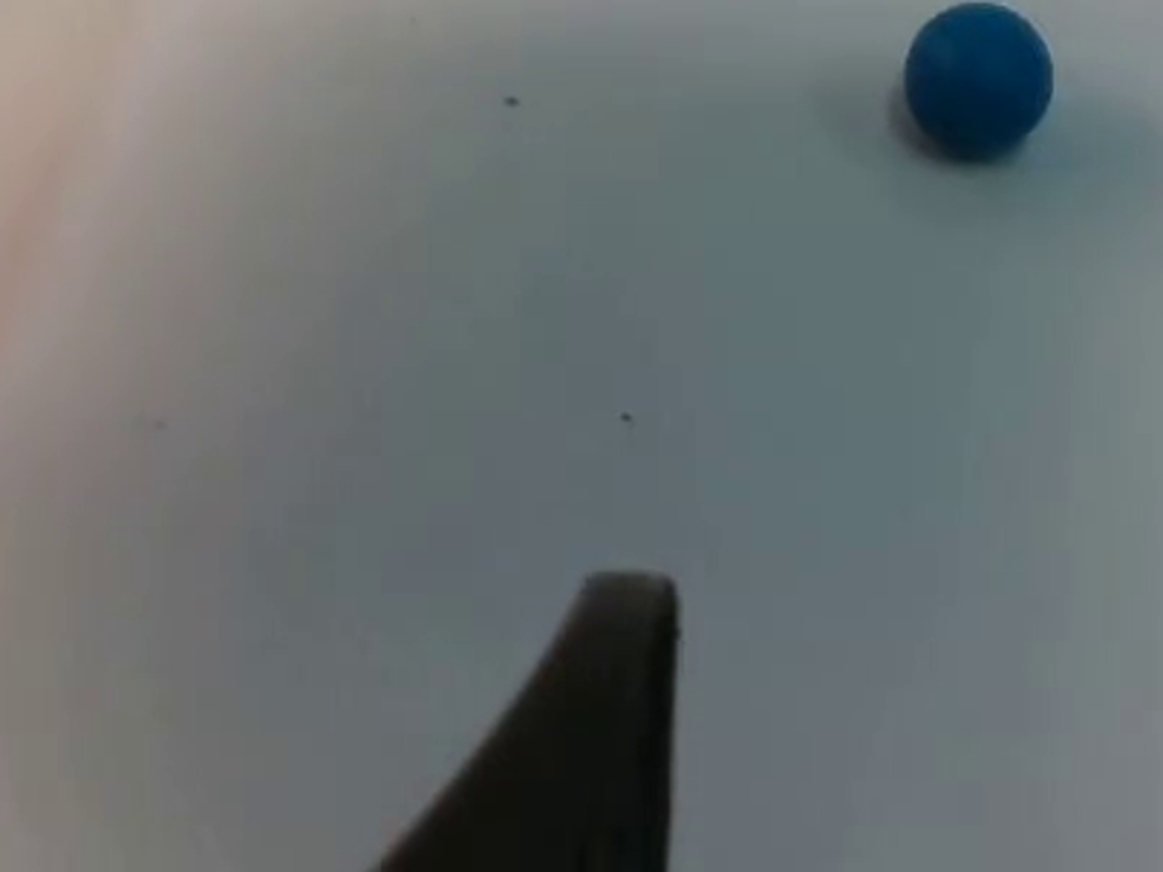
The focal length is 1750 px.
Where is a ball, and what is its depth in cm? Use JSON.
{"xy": [976, 85], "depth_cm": 48.8}
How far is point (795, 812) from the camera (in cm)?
38.8
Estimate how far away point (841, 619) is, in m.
0.417
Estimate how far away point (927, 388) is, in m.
0.457
